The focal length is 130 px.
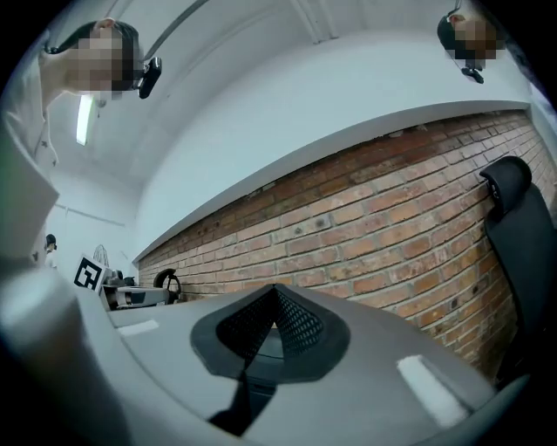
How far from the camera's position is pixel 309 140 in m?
0.381

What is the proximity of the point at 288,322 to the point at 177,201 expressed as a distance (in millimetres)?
957

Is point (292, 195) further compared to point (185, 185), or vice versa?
point (185, 185)

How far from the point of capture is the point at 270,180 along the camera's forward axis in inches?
20.77

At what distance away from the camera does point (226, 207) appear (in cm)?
70.3

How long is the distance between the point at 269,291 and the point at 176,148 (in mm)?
1436

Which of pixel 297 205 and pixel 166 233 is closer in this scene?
pixel 297 205

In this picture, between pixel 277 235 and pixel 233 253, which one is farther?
pixel 233 253

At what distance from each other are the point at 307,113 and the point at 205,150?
611mm

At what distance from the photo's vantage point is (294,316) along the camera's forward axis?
0.263 ft

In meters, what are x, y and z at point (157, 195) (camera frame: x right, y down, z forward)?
(-1.159, -0.253, 0.980)

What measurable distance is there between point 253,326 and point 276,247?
433mm

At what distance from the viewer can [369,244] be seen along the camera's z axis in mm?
365

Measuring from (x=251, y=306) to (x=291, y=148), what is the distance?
1.481 ft

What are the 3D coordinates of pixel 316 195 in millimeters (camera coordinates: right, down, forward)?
(145, -102, 480)

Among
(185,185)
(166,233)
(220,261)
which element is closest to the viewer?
(220,261)

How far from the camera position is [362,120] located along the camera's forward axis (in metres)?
0.307

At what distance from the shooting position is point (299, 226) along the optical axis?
488 millimetres

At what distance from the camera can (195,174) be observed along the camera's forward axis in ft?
2.209

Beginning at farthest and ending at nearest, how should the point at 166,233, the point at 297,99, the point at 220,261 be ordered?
the point at 166,233 > the point at 220,261 > the point at 297,99

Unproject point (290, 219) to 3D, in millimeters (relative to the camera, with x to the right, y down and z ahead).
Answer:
(48, -14, 510)

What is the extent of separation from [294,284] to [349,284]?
187 millimetres

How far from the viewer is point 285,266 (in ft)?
1.565
